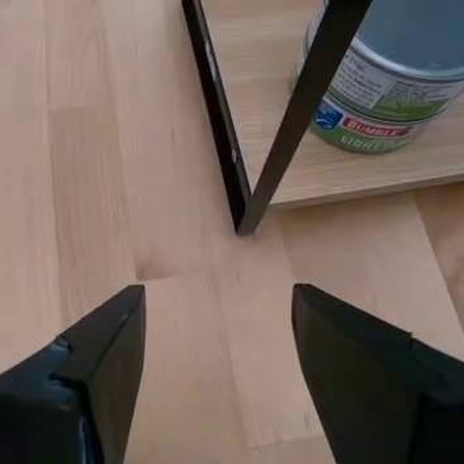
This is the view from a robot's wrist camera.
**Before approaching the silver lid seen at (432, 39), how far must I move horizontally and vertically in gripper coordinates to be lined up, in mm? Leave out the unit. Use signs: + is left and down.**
(-103, -70)

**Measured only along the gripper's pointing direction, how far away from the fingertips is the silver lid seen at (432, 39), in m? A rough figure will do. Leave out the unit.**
0.11

